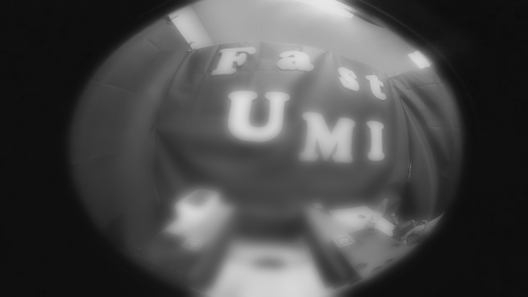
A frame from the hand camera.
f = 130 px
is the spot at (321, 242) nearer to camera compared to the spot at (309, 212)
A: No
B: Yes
B
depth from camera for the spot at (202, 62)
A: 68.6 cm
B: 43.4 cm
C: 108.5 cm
A
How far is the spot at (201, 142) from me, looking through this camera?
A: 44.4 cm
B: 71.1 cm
B
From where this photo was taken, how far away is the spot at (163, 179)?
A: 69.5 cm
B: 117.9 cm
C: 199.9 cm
A
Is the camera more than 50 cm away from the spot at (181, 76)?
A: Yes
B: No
A
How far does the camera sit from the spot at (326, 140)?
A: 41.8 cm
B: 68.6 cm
B
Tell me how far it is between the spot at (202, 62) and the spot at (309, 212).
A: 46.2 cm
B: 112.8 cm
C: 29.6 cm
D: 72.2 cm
B
